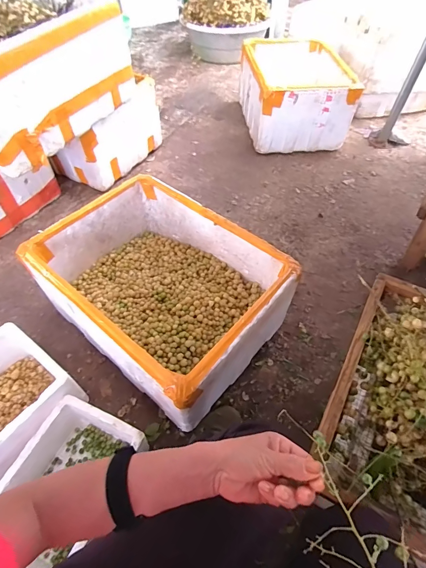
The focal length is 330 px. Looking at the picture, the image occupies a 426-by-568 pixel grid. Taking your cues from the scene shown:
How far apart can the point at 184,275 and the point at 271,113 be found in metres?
0.87

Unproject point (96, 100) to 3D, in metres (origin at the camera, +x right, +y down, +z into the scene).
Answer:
(-0.377, -0.594, 1.057)

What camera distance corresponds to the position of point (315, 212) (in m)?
1.33

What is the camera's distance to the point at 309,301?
1083 millimetres

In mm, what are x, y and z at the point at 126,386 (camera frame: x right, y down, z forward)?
(-236, 280, 893)

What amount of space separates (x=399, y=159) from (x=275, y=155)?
1.870ft

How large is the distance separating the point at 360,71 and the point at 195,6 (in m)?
1.04

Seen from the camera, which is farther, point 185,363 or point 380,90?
point 380,90

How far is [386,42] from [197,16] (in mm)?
1077

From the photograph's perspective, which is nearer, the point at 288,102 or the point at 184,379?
the point at 184,379

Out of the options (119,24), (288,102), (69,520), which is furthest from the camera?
(288,102)

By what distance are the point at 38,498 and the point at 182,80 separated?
6.872 feet

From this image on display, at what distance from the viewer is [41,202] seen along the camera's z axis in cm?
124.4

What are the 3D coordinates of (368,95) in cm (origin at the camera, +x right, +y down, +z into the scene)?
(78.1, -94.8, 163.8)

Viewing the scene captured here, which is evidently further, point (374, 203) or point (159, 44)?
point (159, 44)

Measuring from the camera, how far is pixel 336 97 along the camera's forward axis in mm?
1352

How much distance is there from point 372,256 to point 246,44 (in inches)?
44.00

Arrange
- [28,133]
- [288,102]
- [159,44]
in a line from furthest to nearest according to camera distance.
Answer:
[159,44] > [288,102] > [28,133]

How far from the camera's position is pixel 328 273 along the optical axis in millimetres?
1151

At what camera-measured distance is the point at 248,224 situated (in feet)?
4.21

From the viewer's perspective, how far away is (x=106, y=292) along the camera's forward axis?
91.6 centimetres

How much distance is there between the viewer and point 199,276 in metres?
0.94

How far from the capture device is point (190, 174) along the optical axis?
144.1cm
